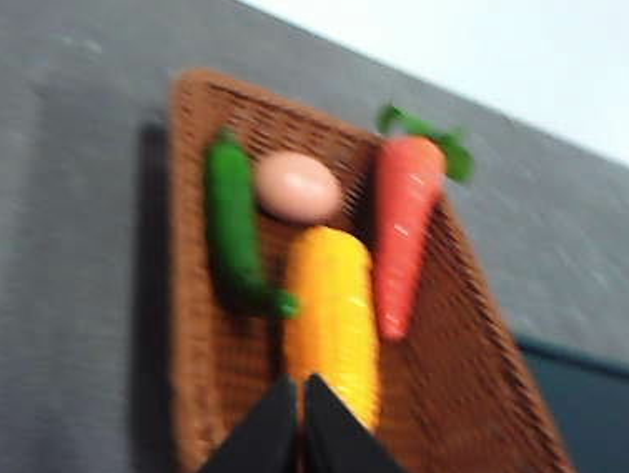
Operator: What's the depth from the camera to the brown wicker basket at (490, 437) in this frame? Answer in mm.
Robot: About 386mm.
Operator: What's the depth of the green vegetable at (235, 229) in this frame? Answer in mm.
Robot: About 408mm.
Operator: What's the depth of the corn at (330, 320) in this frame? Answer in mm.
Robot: About 362mm.
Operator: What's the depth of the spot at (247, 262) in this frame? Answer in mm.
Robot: About 393mm.
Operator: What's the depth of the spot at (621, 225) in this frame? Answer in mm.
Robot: About 833mm.
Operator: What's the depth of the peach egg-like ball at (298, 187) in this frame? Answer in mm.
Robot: About 460mm.
